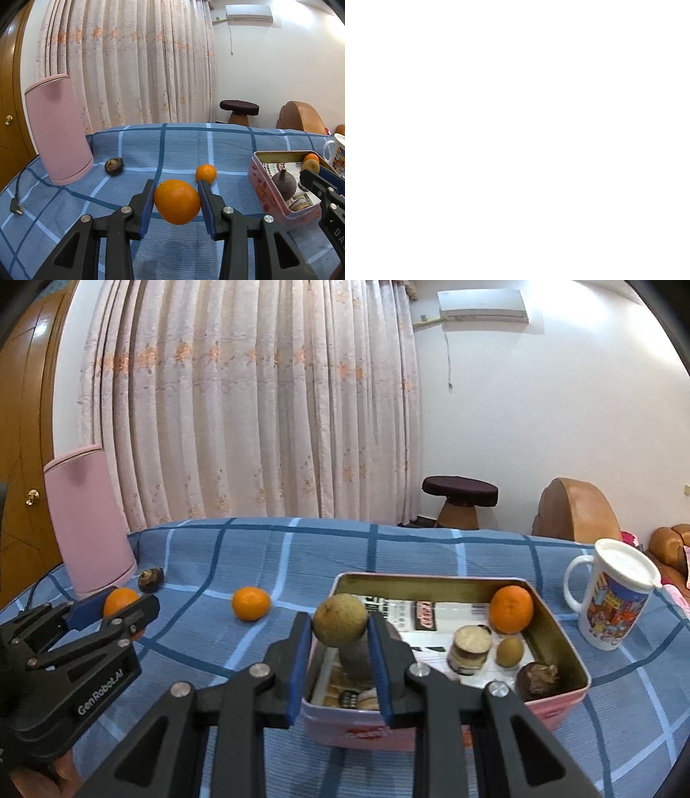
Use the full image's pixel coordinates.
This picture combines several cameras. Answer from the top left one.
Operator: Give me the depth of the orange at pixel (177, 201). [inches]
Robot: 3.7 in.
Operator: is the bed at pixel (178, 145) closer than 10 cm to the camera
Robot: No.
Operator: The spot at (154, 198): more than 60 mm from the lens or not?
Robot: Yes.
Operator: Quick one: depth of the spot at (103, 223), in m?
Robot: 0.067 m.
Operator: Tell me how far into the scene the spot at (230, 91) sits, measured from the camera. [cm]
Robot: 228.5 cm.
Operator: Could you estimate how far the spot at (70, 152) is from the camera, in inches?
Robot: 9.3 in.
